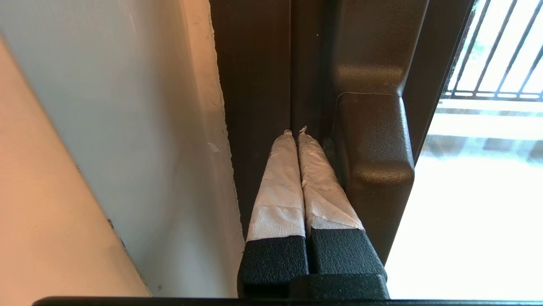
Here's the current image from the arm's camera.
| point (455, 198) vs point (446, 258) farther | Point (455, 198) |
| depth at point (527, 231) | 1.30 metres |
| point (401, 273) depth | 1.21 metres |
| point (401, 273) / point (491, 276) distance | 0.36 metres |
| point (455, 198) → point (527, 231) length | 0.32 metres |
| point (486, 288) depth value | 1.12 metres |
| point (491, 276) z distance from camera | 1.15 metres |
| point (533, 211) range from camera | 1.38 metres |
